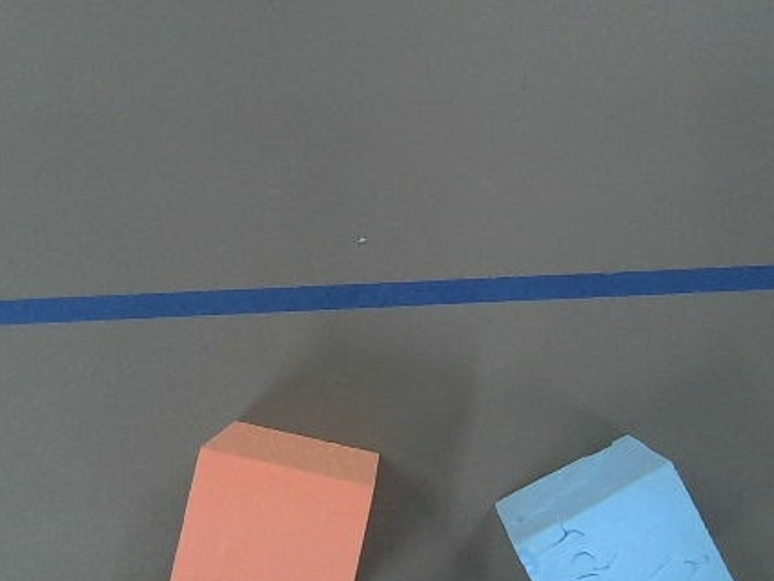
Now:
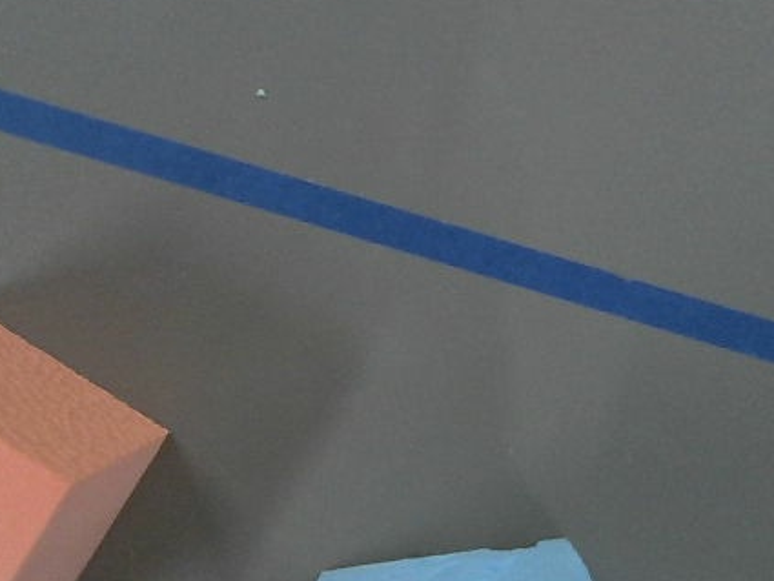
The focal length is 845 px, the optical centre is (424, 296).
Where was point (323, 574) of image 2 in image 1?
[497, 503]
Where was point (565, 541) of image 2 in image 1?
[627, 436]
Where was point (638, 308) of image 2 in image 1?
[622, 288]
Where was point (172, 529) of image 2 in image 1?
[399, 509]
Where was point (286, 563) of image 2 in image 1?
[472, 505]
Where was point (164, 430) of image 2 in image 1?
[376, 454]
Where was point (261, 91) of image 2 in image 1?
[359, 240]
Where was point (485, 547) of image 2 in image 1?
[583, 455]
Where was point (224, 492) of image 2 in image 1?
[422, 477]
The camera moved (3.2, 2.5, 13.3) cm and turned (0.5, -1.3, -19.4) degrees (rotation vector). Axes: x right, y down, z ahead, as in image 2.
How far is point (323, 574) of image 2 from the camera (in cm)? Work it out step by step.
In image 1: (497, 503)
Lens distortion: small
Corrected for the turn = (497, 503) rotated by (-0.5, 1.3, 19.4) degrees = (442, 527)
Parallax in x = 442 − 323 = 119 px
Pixels from centre = 442 − 424 = 18 px
Depth = (focal length × move right − pixels from centre × move ahead) / parallax = (845 × 3.2 − 18 × 13.3) / 119 = (2704 − 239.4) / 119 = 2464.6 / 119 = 20.7 cm
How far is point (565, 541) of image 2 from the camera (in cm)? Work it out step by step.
In image 1: (627, 436)
Lens distortion: small
Corrected for the turn = (627, 436) rotated by (-0.5, 1.3, 19.4) degrees = (588, 507)
Parallax in y = 507 − 541 = -34 px
Pixels from centre = 507 − 296 = 211 px
Depth = (focal length × move down − pixels from centre × move ahead) / parallax = (845 × 2.5 − 211 × 13.3) / (-34) = (2112.5 − 2806.3) / (-34) = -693.8 / (-34) = 20.4 cm
